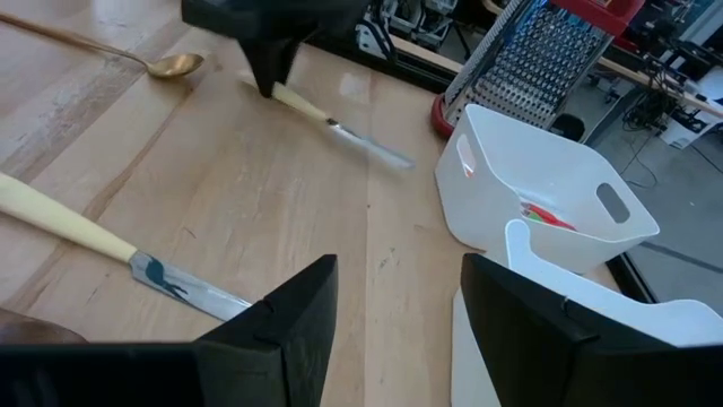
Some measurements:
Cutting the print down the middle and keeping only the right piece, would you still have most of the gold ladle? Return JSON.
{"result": "no"}
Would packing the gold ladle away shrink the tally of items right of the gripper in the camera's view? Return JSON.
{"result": "no"}
